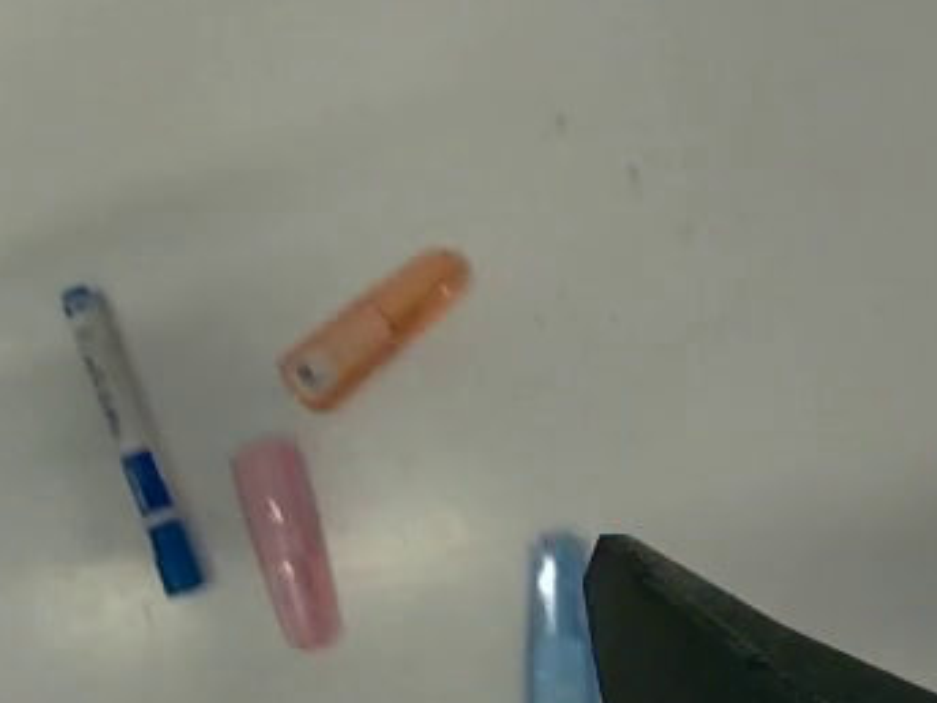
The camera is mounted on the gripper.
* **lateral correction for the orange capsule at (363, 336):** 2.2 centimeters right
